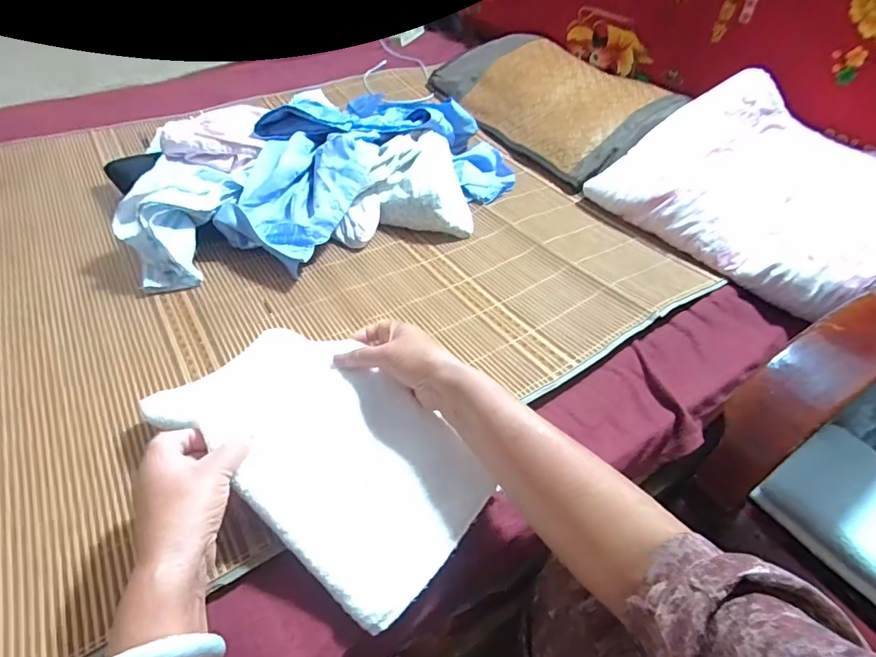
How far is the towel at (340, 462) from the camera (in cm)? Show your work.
Endpoints: (150, 394), (390, 625)
Actual size: about 31.1 cm
Size in pixels = sqrt((390 - 150)^2 + (625 - 394)^2) = 333 px
Focal length: about 480 px
Distance = focal length * actual size / size in pixels = 480 * 31.1 / 333 = 44.8 cm
